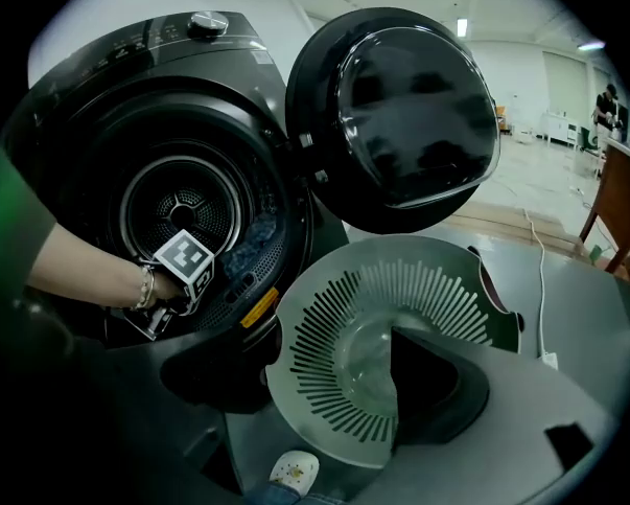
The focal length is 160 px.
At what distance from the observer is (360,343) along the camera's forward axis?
0.408 m

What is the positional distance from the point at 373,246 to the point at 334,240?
0.134 metres

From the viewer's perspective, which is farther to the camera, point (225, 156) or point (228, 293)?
point (225, 156)

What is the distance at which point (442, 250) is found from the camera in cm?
22.0

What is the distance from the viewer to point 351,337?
42.1cm

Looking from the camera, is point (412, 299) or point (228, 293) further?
point (412, 299)

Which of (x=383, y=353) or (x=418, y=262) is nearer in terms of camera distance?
(x=418, y=262)

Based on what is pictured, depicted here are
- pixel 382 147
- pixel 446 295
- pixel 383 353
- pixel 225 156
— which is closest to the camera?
pixel 382 147

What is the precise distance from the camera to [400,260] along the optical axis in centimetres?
29.5

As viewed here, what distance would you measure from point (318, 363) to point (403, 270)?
11.10 inches

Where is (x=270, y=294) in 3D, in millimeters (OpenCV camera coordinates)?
(-92, 85, 309)

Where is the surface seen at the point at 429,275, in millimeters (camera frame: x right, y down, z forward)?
(226, 45, 268)

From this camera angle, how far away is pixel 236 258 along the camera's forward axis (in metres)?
0.440

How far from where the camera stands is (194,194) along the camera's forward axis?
1.705ft

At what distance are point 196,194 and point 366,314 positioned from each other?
2.461ft

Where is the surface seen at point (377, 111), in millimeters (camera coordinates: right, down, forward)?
(90, -203, 172)

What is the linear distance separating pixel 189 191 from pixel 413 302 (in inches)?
33.51

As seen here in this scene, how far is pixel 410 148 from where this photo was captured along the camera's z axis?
0.665ft

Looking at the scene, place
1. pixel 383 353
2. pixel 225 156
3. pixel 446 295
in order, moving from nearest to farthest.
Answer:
pixel 446 295 < pixel 383 353 < pixel 225 156

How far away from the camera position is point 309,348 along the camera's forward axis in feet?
1.025

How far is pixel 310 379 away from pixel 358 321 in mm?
223

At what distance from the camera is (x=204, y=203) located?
54.6cm

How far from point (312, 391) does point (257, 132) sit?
462 mm
